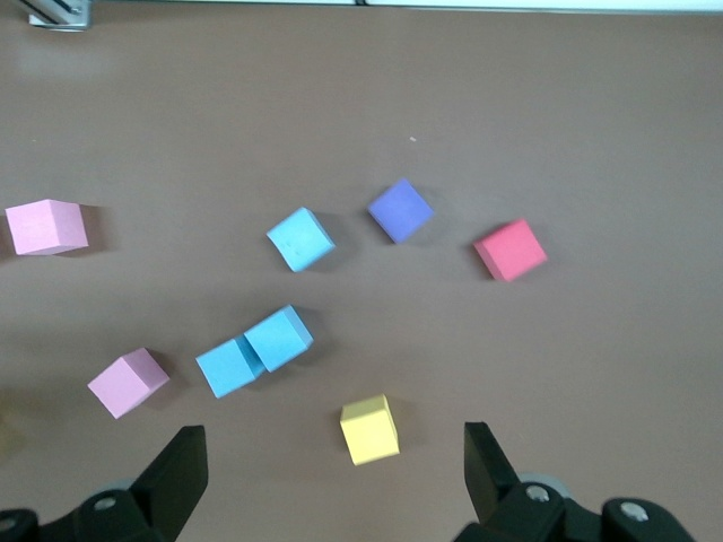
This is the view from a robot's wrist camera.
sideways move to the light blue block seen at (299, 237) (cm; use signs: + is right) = -6.8
